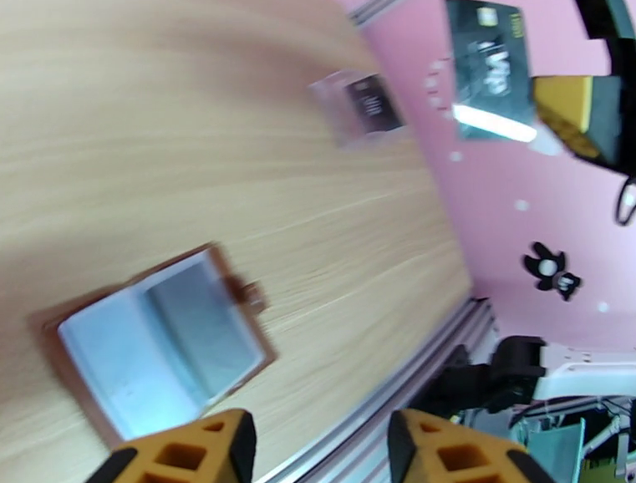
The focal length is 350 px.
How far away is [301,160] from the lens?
383mm

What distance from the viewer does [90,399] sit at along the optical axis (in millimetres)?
156

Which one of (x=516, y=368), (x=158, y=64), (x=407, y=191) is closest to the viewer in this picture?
(x=158, y=64)

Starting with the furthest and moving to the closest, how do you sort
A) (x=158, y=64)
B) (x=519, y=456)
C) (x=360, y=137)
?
(x=360, y=137) > (x=158, y=64) > (x=519, y=456)

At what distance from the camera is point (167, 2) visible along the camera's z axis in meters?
0.309

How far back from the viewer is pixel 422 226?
545 millimetres

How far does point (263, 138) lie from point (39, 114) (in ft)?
0.747

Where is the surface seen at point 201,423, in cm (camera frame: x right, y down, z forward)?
(-2.9, 4.5, 7.6)

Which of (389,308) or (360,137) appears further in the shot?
(360,137)

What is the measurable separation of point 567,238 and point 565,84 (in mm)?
554

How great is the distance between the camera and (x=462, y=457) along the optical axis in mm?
69

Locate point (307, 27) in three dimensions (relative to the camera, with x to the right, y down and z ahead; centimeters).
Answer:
(-1.7, -36.5, 51.5)

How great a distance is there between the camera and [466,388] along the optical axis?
1.321ft

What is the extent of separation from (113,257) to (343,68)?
1.603 feet

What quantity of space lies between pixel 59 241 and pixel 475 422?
0.596 meters

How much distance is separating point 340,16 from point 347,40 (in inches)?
3.79

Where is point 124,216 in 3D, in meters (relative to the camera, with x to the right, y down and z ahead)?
(-0.139, -0.019, 0.223)

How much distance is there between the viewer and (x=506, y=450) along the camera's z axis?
0.060 meters

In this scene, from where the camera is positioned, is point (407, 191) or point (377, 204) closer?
point (377, 204)

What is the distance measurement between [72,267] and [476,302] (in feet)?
2.209

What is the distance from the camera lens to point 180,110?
286 mm

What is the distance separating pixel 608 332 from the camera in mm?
518

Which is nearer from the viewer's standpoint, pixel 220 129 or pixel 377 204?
pixel 220 129
